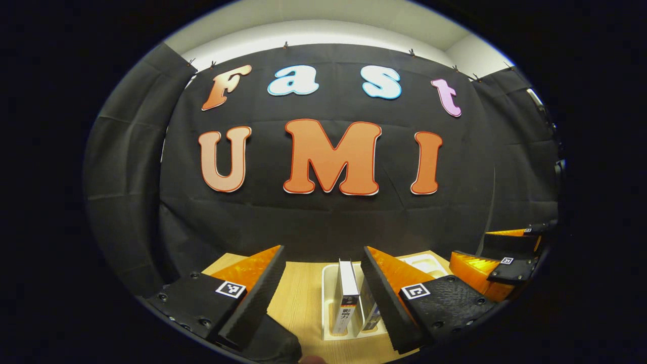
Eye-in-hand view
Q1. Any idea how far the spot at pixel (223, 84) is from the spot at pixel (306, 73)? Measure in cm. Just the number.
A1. 24.4

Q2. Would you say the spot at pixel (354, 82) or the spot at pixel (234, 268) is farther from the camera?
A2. spot at pixel (354, 82)

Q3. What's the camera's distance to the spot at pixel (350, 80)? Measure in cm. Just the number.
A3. 31.4

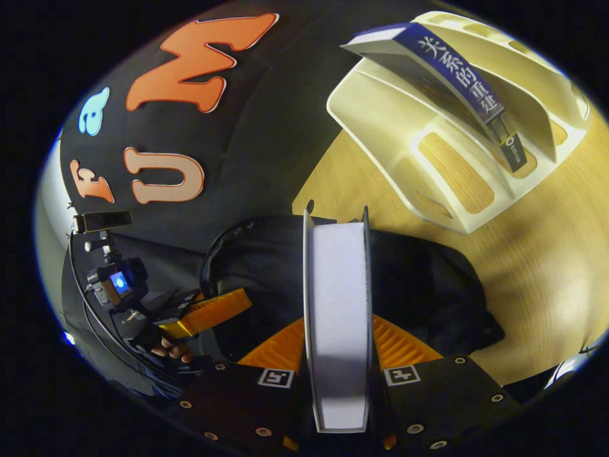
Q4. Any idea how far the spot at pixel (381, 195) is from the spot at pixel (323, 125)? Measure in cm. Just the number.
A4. 34.4

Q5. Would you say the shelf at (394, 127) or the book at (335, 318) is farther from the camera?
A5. shelf

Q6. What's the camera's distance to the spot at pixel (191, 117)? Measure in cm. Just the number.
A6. 40.0

